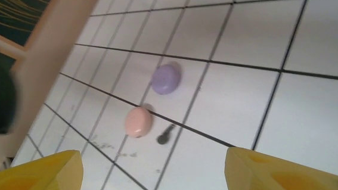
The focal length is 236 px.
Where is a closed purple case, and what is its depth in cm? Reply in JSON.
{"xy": [166, 78], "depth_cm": 36.0}
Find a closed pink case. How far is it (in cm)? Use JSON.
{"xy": [138, 121], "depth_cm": 36.2}
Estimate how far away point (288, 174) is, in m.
0.069
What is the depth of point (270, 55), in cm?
28.3
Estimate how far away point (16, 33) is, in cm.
68.7
